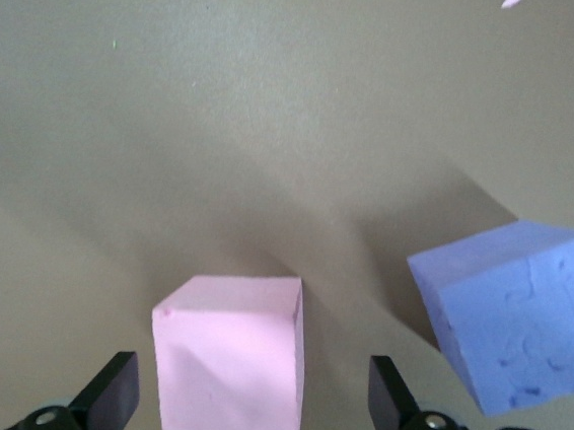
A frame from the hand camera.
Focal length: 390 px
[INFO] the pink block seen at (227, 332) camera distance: 17.0 cm
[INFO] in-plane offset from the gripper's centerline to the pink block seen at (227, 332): left 1.2 cm / up 1.6 cm
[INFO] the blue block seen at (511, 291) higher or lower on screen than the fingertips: higher
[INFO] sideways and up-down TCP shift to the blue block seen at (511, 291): right 10.2 cm / up 3.8 cm
